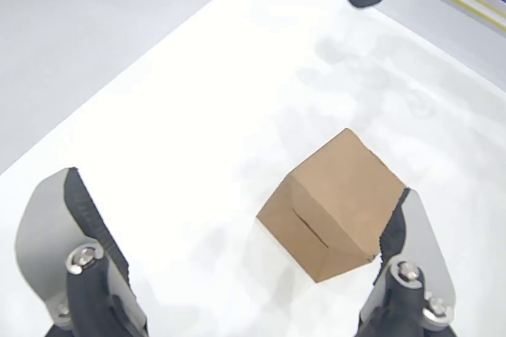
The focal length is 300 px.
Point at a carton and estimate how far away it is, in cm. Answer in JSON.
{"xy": [334, 214], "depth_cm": 20.1}
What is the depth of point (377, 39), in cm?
50.2
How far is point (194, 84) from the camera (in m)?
0.33
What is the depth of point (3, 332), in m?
0.18
